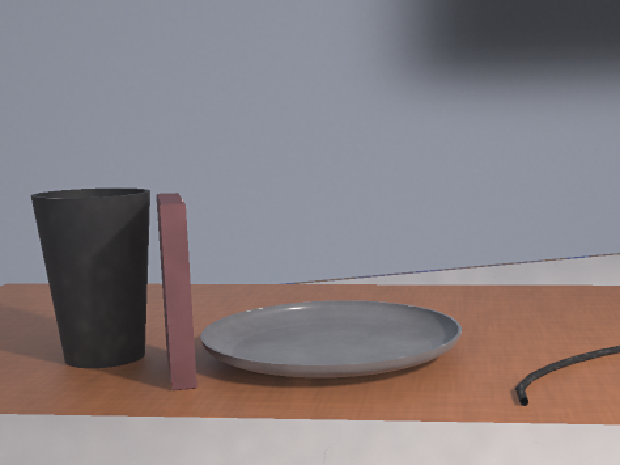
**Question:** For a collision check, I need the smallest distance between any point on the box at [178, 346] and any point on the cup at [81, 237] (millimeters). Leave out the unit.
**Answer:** 6

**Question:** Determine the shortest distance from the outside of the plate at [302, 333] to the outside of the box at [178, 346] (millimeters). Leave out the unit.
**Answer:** 7

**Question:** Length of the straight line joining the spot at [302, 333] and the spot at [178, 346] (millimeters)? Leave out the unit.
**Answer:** 133

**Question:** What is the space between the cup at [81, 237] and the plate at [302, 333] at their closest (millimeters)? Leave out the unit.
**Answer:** 39

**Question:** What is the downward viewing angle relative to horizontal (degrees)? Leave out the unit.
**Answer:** 8

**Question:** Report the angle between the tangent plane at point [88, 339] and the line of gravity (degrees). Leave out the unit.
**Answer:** 6

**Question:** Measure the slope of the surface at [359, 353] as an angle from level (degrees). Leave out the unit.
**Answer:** 0

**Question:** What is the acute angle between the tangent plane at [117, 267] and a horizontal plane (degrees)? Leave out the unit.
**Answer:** 84

